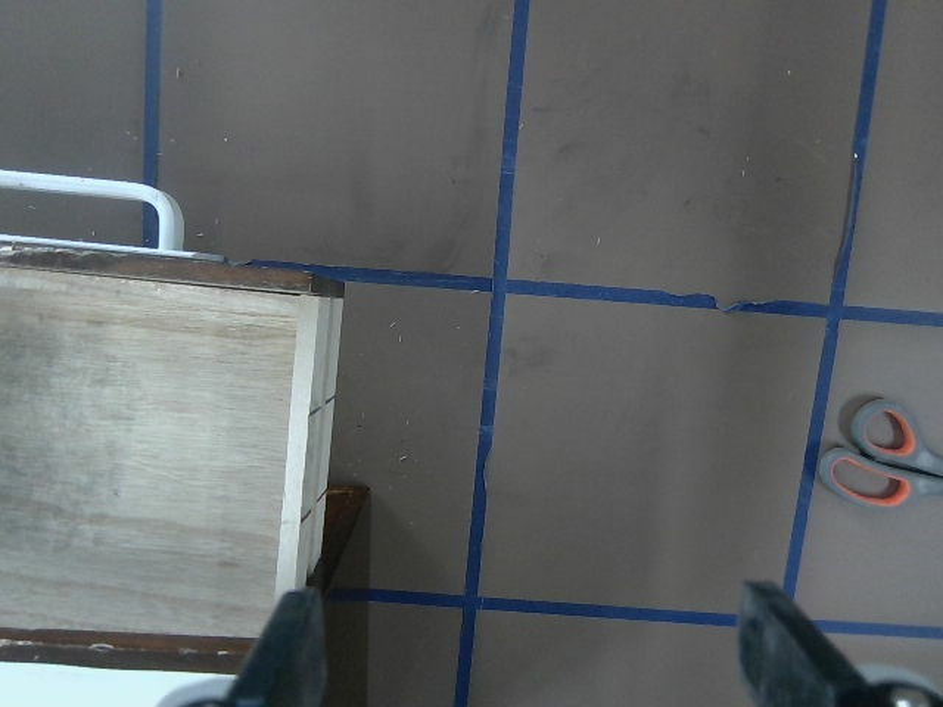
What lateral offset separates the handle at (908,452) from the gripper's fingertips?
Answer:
Right 29.7 cm
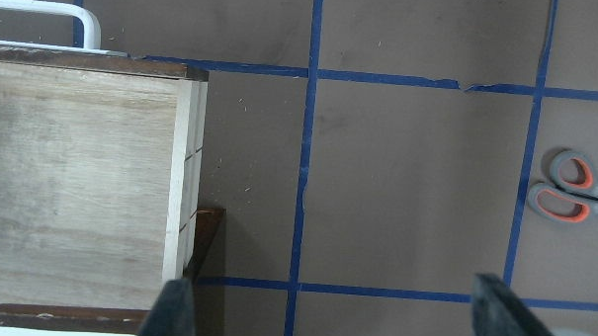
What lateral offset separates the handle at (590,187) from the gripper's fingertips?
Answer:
Right 30.2 cm
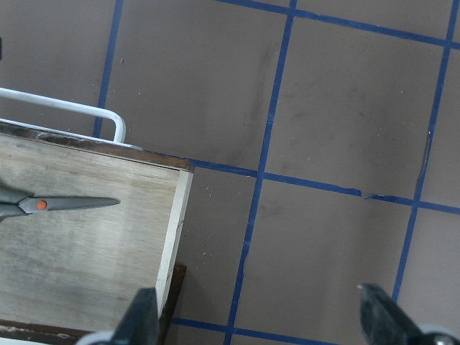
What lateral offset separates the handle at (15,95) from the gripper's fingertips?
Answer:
Left 23.0 cm
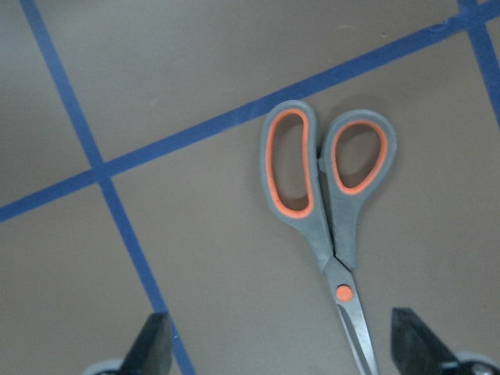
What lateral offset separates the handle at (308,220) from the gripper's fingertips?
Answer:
Right 2.1 cm
